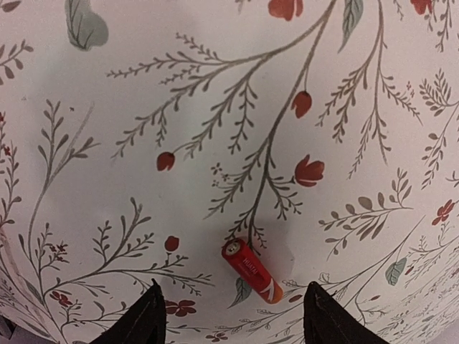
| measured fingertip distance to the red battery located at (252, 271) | 1.5cm. |
